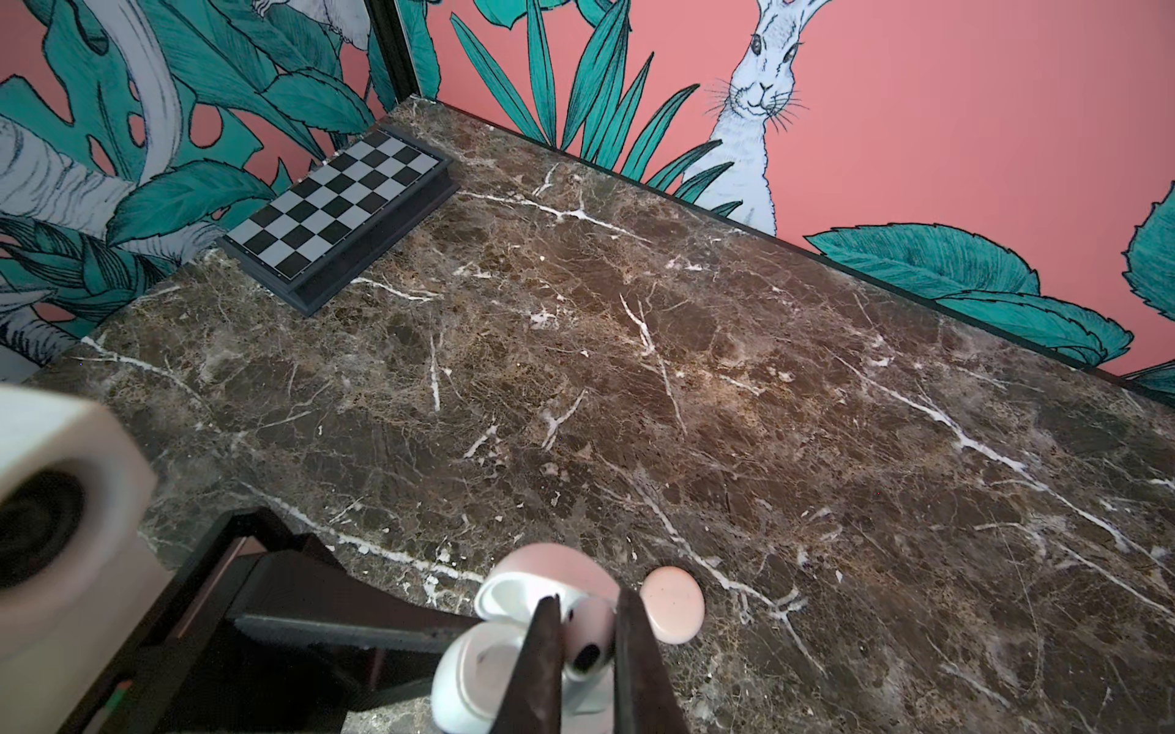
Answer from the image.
Is the chessboard seen at (x=320, y=233) on the right-hand or left-hand side of the round pink puck in this picture? -> left
The chessboard seen at (x=320, y=233) is the goal; which way does the round pink puck move relative to the camera: farther or closer? -> farther
Is the chessboard seen at (x=320, y=233) slimmer than 0.3m? (Y/N) -> Y
Going by the picture alone, is the round pink puck up or down from the chessboard seen at (x=320, y=233)? One word. -> down
